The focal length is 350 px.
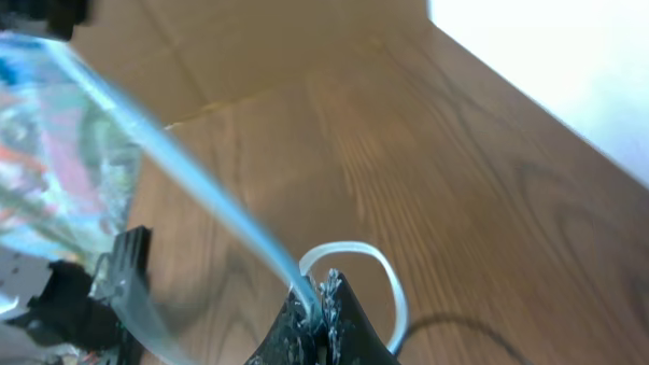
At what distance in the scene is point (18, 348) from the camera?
1.262ft

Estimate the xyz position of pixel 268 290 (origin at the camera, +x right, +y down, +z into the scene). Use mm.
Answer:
(-83, 158, 509)

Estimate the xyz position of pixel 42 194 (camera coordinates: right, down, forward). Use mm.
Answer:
(-834, 35, 994)

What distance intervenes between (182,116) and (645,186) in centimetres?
93.1

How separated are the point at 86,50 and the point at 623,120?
0.99 metres

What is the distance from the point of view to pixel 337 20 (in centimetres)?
84.8

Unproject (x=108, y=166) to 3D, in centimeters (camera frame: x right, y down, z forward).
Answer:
(-62.3, -4.6, 97.9)

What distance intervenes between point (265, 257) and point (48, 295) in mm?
282

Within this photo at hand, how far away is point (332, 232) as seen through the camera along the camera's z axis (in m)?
0.55

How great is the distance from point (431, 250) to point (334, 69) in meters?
0.56

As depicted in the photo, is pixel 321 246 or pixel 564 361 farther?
pixel 321 246

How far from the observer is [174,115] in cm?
91.2

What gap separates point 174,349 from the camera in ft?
1.60

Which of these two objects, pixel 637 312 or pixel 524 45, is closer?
pixel 637 312

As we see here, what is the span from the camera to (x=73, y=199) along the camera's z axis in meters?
1.03

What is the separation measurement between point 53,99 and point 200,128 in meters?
0.36

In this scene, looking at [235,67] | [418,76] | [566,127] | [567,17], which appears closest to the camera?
[567,17]

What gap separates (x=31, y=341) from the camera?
0.40 metres

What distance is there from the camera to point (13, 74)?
2.536 feet

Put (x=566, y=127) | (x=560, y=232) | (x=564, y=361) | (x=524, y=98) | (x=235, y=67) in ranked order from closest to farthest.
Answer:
(x=564, y=361), (x=560, y=232), (x=566, y=127), (x=524, y=98), (x=235, y=67)

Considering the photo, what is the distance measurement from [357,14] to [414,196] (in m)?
0.53

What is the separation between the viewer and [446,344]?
0.40 metres

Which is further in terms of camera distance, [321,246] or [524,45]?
[524,45]
